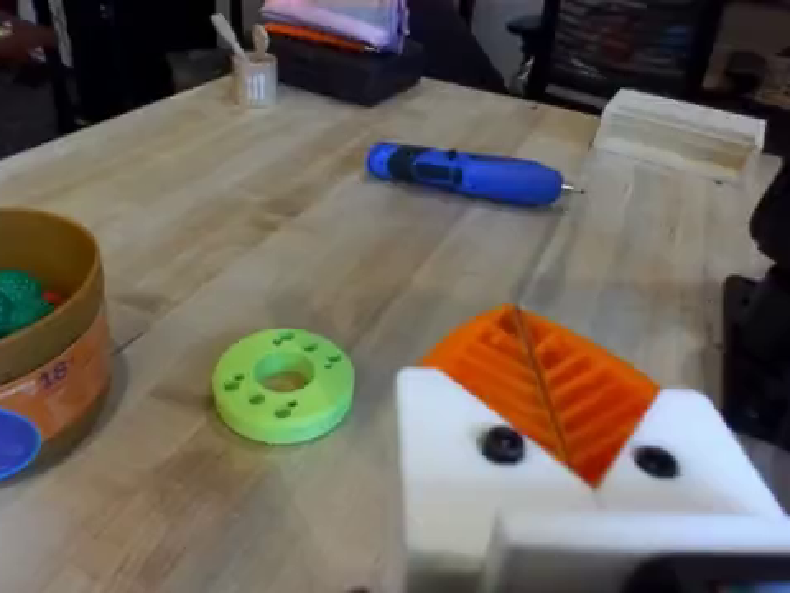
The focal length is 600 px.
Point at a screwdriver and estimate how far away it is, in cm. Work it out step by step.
Location: (519, 182)
Endpoints: (466, 195), (473, 153)
Size in pixels = sqrt((473 - 466)^2 + (195 - 153)^2) = 43 px
Physical size ≈ 4.4 cm
Depth = focal length * physical size / size in pixels = 600 * 4.4 / 43 = 61.4 cm
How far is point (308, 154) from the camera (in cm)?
70.9
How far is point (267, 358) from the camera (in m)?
0.391
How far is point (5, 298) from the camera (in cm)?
30.3
